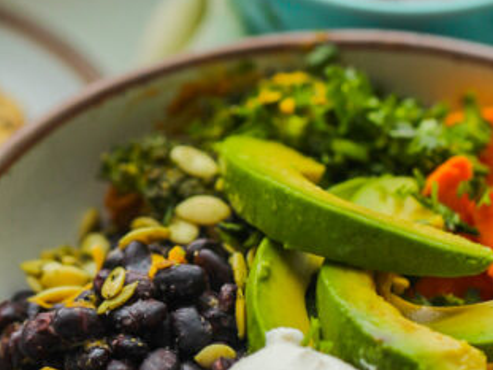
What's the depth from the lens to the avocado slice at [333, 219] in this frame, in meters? 0.33 m
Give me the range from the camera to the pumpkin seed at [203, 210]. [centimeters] 36 cm
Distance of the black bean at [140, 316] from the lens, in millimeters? 322 mm
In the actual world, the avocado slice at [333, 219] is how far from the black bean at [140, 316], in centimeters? 5 cm
